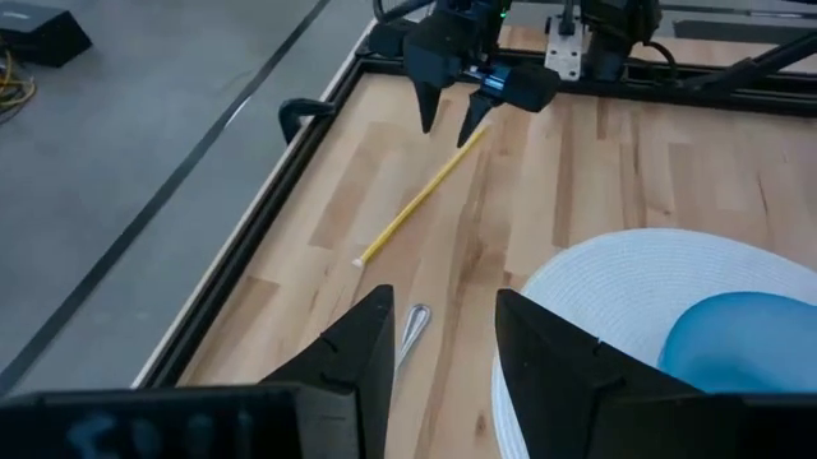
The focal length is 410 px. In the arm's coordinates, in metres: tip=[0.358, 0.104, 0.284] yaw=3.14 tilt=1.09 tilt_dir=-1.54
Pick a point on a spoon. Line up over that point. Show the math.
Spoon: pixel (412, 324)
Going straight down, the gripper lands: below the picture
Offset right in the picture ≈ -0.029 m
Offset up in the picture ≈ 0.145 m
Picture right, in the arm's axes = (cos(yaw), sin(yaw)) = (cos(3.14), sin(3.14)) = (-1.000, 0.002)
Picture up, in the arm's axes = (-sin(yaw), cos(yaw)) = (-0.002, -1.000)
Move = offset right × picture right + offset up × picture up = -0.029 × (-1.000, 0.002) + 0.145 × (-0.002, -1.000) = (0.029, -0.145) m
Goal = tip + move = (0.358, 0.104) + (0.029, -0.145) = (0.387, -0.041) m
Distance to move = √(0.029² + (-0.145)²) = 0.148 m
Lined up before the move (within 0.02 m)? 0.148 ≥ 0.02, so no
